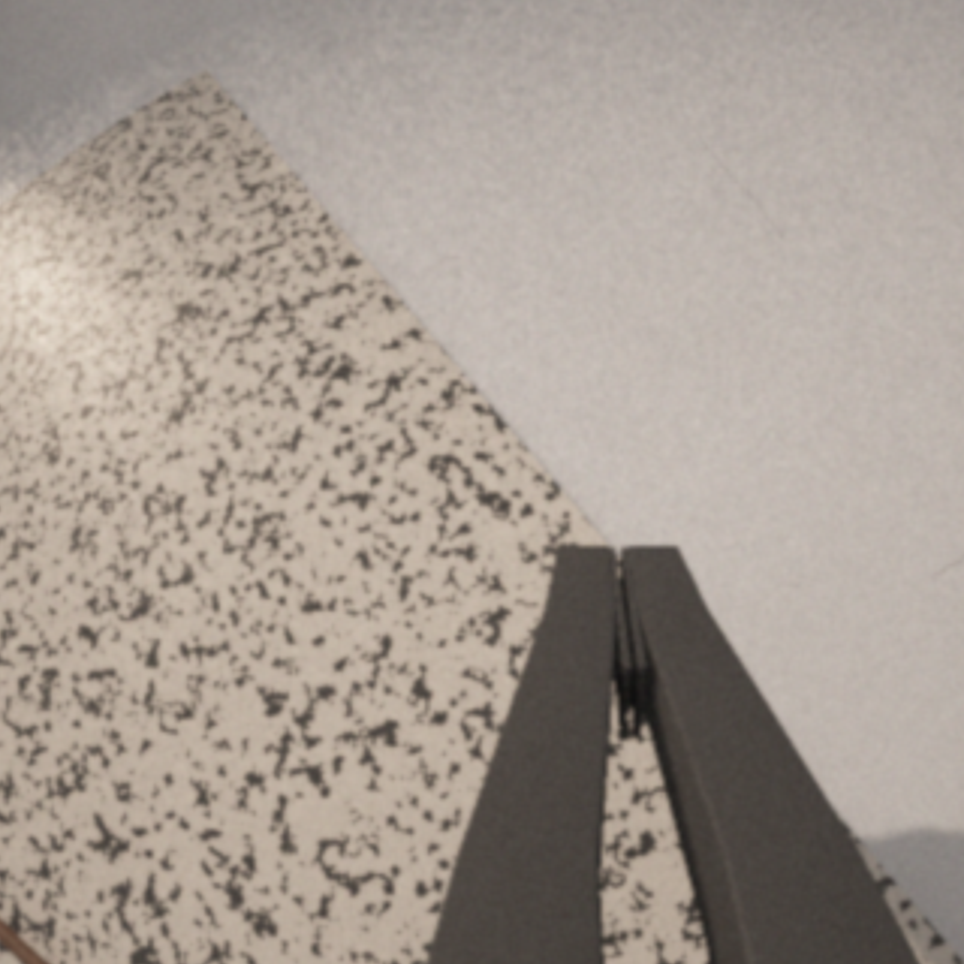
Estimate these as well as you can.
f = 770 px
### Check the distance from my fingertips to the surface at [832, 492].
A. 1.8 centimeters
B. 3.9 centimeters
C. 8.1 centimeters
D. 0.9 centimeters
C

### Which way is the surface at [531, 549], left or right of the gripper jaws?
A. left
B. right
A

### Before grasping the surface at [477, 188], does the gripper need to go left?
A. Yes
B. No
A

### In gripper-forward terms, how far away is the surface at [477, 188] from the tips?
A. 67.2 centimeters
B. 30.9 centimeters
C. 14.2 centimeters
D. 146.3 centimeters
C

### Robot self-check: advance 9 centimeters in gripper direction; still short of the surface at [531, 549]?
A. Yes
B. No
B

